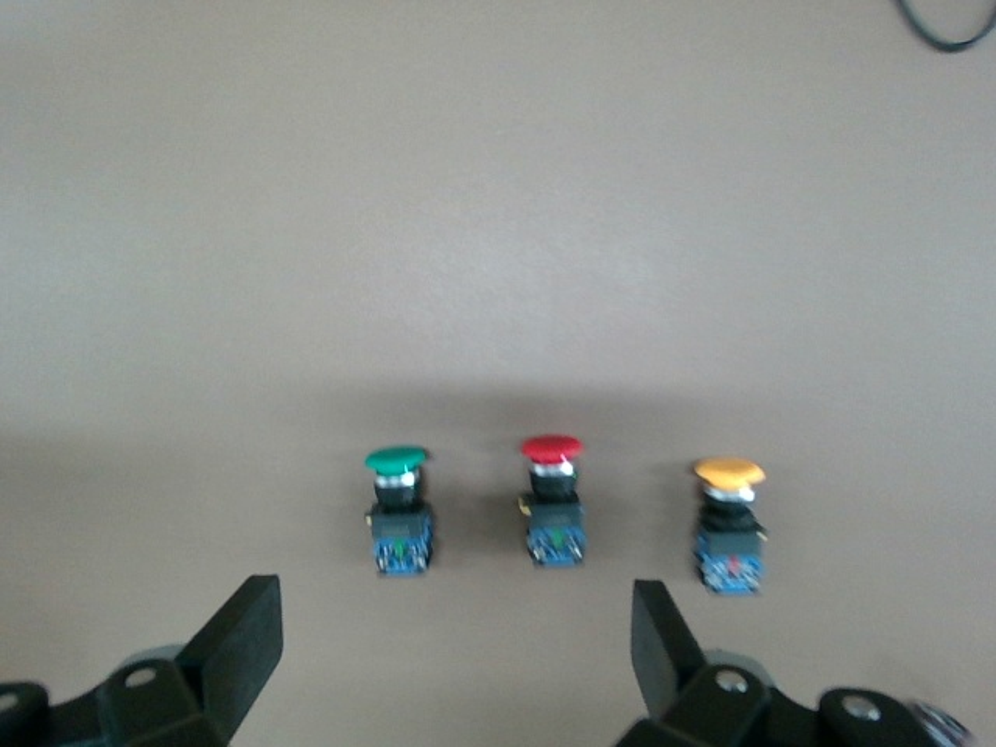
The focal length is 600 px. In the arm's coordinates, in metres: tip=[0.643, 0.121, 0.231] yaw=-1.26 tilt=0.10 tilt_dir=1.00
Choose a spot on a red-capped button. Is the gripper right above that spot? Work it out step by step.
Red-capped button: pixel (545, 450)
Spot straight below the gripper: (505, 451)
Offset right in the picture ≈ 0.026 m
Offset up in the picture ≈ 0.004 m
Picture right, in the arm's axes = (cos(yaw), sin(yaw)) = (cos(-1.26), sin(-1.26)) = (0.306, -0.952)
Picture up, in the arm's axes = (-sin(yaw), cos(yaw)) = (0.952, 0.306)
Move = offset right × picture right + offset up × picture up = 0.026 × (0.306, -0.952) + 0.004 × (0.952, 0.306) = (0.012, -0.024) m
Target = tip + move = (0.643, 0.121) + (0.012, -0.024) = (0.655, 0.097) m
Length of the move = √(0.012² + (-0.024)²) = 0.027 m
Lined up (within 0.02 m)? 0.027 ≥ 0.02, so no
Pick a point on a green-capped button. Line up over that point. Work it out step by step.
Green-capped button: pixel (396, 459)
Spot straight below the gripper: (505, 451)
Offset right in the picture ≈ -0.067 m
Offset up in the picture ≈ 0.000 m
Picture right, in the arm's axes = (cos(yaw), sin(yaw)) = (cos(-1.26), sin(-1.26)) = (0.306, -0.952)
Picture up, in the arm's axes = (-sin(yaw), cos(yaw)) = (0.952, 0.306)
Move = offset right × picture right + offset up × picture up = -0.067 × (0.306, -0.952) + 0.000 × (0.952, 0.306) = (-0.021, 0.064) m
Target = tip + move = (0.643, 0.121) + (-0.021, 0.064) = (0.622, 0.185) m
Length of the move = √((-0.021)² + 0.064²) = 0.067 m
Already lined up (within 0.02 m)? 0.067 ≥ 0.02, so no
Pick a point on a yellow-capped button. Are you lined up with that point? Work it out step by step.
Yellow-capped button: pixel (727, 473)
Spot straight below the gripper: (505, 451)
Offset right in the picture ≈ 0.137 m
Offset up in the picture ≈ -0.011 m
Picture right, in the arm's axes = (cos(yaw), sin(yaw)) = (cos(-1.26), sin(-1.26)) = (0.306, -0.952)
Picture up, in the arm's axes = (-sin(yaw), cos(yaw)) = (0.952, 0.306)
Move = offset right × picture right + offset up × picture up = 0.137 × (0.306, -0.952) + (-0.011) × (0.952, 0.306) = (0.031, -0.134) m
Target = tip + move = (0.643, 0.121) + (0.031, -0.134) = (0.674, -0.013) m
Length of the move = √(0.031² + (-0.134)²) = 0.138 m
Lined up (within 0.02 m)? 0.138 ≥ 0.02, so no
